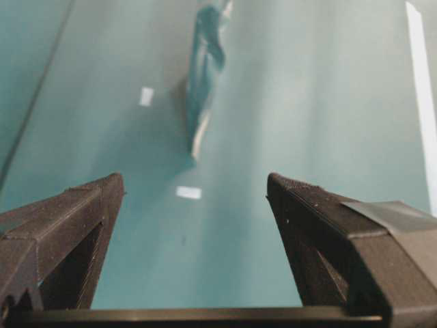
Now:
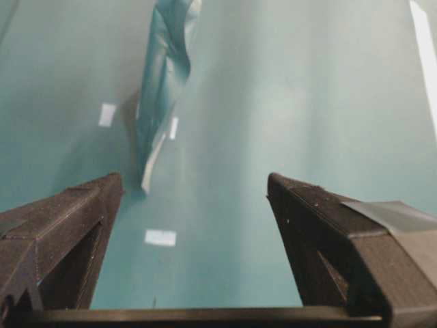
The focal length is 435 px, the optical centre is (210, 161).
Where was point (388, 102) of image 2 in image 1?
[380, 91]
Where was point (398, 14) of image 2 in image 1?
[395, 15]
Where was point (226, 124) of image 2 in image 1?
[246, 109]
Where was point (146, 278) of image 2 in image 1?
[184, 225]
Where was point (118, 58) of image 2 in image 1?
[160, 55]
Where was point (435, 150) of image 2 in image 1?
[417, 132]
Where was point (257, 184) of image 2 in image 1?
[270, 157]
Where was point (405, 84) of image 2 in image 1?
[396, 76]
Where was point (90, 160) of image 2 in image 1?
[141, 136]
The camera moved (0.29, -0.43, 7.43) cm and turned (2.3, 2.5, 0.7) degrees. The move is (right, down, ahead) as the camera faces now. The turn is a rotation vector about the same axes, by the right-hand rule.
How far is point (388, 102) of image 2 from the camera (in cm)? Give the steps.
Same point in image 1: (380, 91)
Lens distortion: small
Corrected for the turn = (380, 91) rotated by (-2.3, -2.5, -0.7) degrees = (357, 108)
Shift in x = 357 - 388 = -31 px
Pixels from centre = 357 - 210 = 147 px
Depth = (focal length * move right - pixels from centre * move ahead) / shift = (435 * 0.29 - 147 * 7.43) / (-31) = (126.15 - 1092.21) / (-31) = -966.06 / (-31) = 31.2 cm
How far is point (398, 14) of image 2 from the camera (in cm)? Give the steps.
Same point in image 1: (395, 15)
Lens distortion: small
Corrected for the turn = (395, 15) rotated by (-2.3, -2.5, -0.7) degrees = (369, 34)
Shift in x = 369 - 398 = -29 px
Pixels from centre = 369 - 210 = 159 px
Depth = (focal length * move right - pixels from centre * move ahead) / shift = (435 * 0.29 - 159 * 7.43) / (-29) = (126.15 - 1181.37) / (-29) = -1055.22 / (-29) = 36.4 cm
